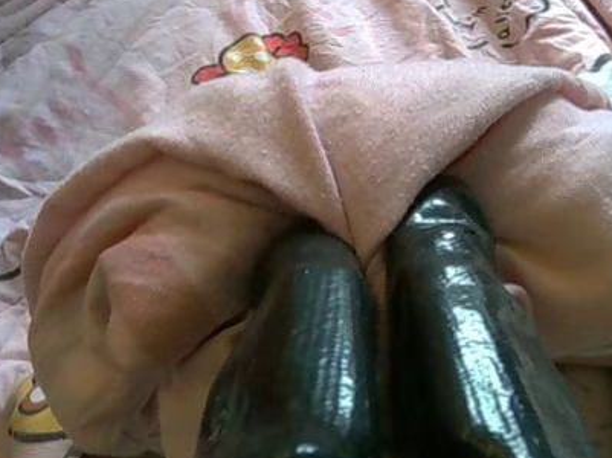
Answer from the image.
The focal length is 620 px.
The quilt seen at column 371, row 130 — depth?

~9.4 cm

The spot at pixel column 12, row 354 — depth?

~32.6 cm

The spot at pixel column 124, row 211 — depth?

~11.0 cm

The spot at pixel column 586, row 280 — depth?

~9.8 cm

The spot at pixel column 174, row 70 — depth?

~52.7 cm

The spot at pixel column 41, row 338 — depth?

~12.6 cm

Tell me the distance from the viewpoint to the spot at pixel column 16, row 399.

~28.2 cm

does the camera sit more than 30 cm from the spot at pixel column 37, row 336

no

